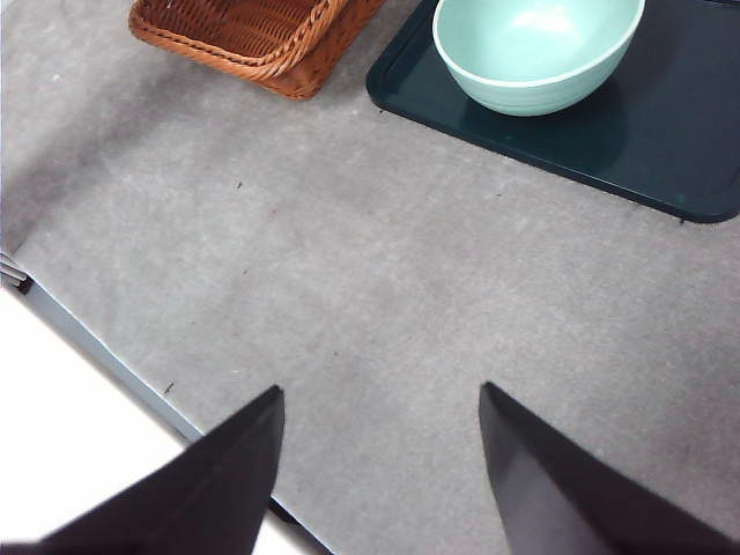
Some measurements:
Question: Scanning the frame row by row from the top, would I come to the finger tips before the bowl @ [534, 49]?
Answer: no

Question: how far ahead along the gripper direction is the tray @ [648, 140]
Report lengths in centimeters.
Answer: approx. 21.9 centimeters

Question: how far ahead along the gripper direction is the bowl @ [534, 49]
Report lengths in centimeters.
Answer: approx. 29.2 centimeters

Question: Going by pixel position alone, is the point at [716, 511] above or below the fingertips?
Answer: below

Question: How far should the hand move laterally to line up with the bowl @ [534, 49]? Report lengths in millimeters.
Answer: right 108 millimeters

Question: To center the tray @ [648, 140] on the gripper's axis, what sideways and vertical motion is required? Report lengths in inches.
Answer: right 6.3 inches; up 1.3 inches

